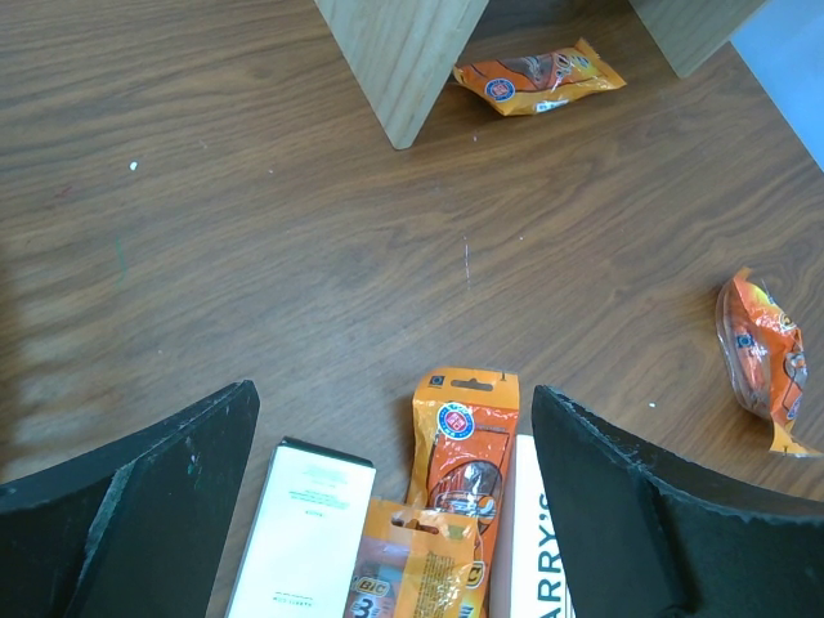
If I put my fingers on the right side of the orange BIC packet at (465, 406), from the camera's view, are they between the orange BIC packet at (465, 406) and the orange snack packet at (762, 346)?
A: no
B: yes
B
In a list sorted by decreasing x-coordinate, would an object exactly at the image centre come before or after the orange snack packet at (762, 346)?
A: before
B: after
B
